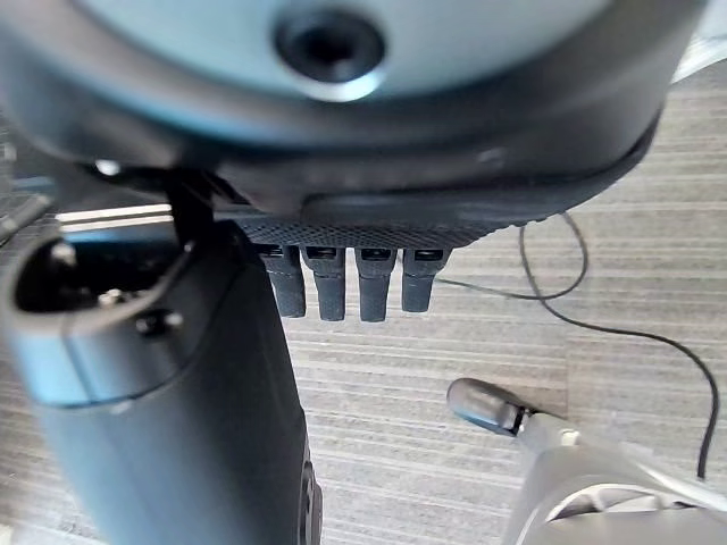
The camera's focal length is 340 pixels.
The range from the camera to the spot at (545, 353) is 62 centimeters.
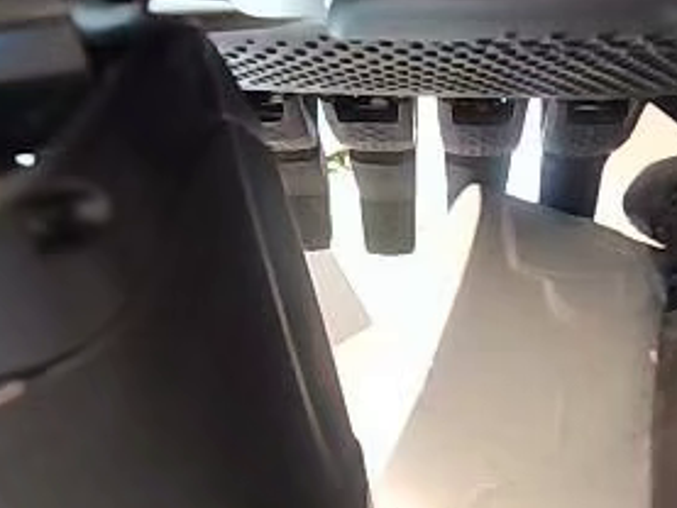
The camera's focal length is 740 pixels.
The range from the camera to the spot at (265, 340) is 7 centimeters.
